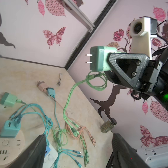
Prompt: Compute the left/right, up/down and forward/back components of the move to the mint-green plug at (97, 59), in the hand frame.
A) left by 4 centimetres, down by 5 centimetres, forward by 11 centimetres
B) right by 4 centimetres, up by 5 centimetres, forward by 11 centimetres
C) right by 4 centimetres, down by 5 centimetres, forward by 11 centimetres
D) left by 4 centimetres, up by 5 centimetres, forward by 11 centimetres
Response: B)

